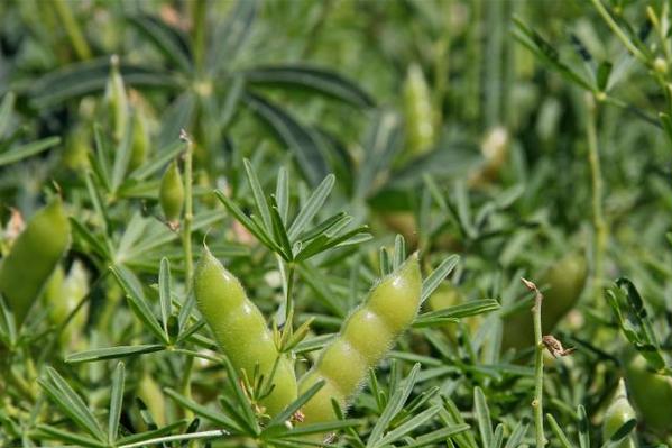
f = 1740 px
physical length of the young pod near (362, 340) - 5 centimetres.
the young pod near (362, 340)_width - 1 centimetre.
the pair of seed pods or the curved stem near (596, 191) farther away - The curved stem.
